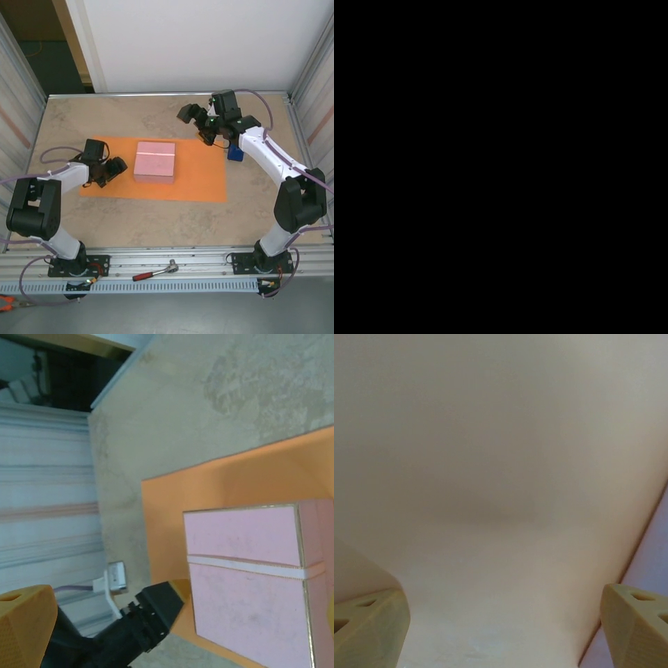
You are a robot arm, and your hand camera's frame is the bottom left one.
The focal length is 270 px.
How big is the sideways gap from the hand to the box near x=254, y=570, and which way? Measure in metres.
Right 0.057 m
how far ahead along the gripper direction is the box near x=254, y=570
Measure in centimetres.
12.6 cm
